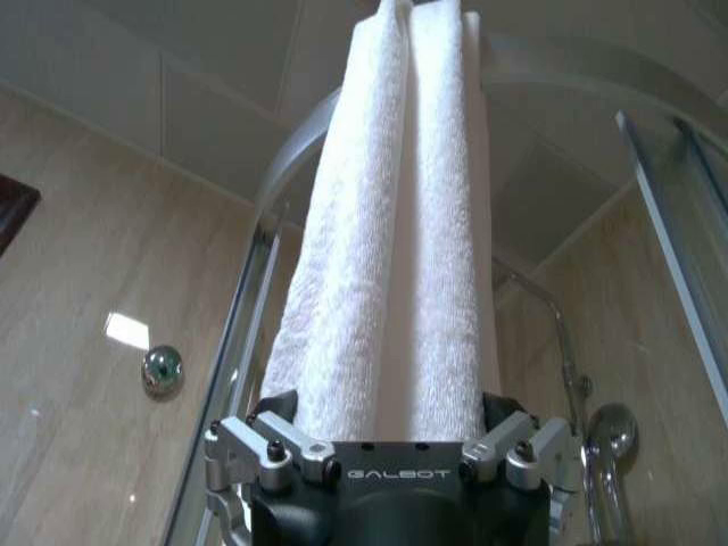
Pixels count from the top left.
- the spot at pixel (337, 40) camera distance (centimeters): 86.5
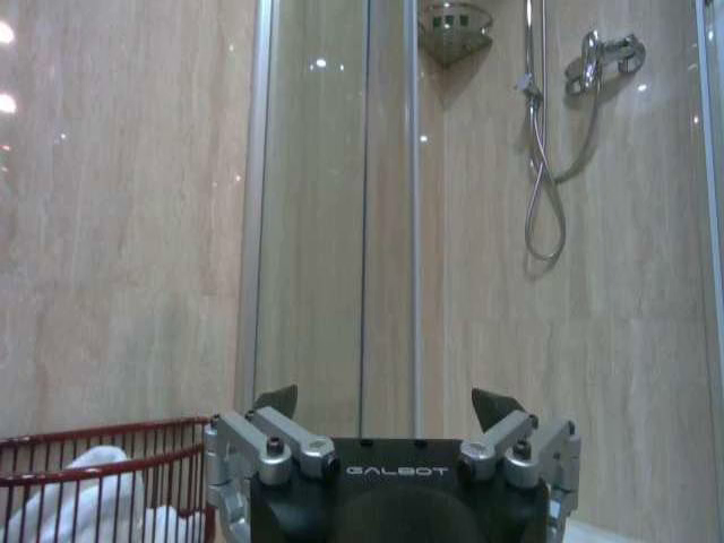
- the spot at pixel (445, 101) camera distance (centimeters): 150.2
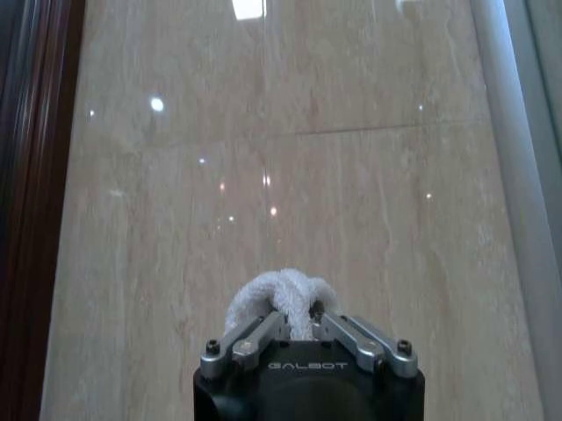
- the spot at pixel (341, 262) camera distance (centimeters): 28.8
